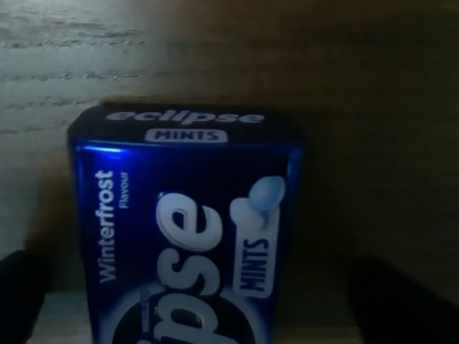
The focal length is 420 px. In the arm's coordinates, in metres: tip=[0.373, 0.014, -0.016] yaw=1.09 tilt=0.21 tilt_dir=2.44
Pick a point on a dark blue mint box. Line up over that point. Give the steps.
Dark blue mint box: pixel (186, 231)
Where the gripper would land: (201, 254)
Offset right in the picture ≈ -0.004 m
Offset up in the picture ≈ 0.021 m
Picture right, in the arm's axes = (cos(yaw), sin(yaw)) = (cos(1.09), sin(1.09)) = (0.462, 0.887)
Picture up, in the arm's axes = (-sin(yaw), cos(yaw)) = (-0.887, 0.462)
Move = offset right × picture right + offset up × picture up = -0.004 × (0.462, 0.887) + 0.021 × (-0.887, 0.462) = (-0.020, 0.006) m
Goal = tip + move = (0.373, 0.014) + (-0.020, 0.006) = (0.353, 0.020) m
Distance to move = √((-0.020)² + 0.006²) = 0.021 m
Already lined up (within 0.02 m)? 0.021 ≥ 0.02, so no
